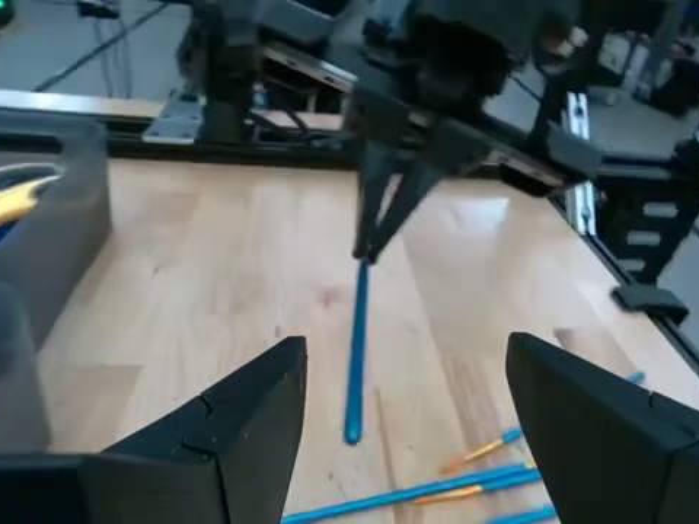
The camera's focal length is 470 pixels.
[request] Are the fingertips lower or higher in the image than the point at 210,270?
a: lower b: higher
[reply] a
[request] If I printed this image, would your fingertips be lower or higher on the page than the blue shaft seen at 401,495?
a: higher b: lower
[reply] a
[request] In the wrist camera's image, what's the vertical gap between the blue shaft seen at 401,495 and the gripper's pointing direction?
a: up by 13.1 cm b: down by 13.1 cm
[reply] b
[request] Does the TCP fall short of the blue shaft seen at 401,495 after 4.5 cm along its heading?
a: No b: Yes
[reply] b
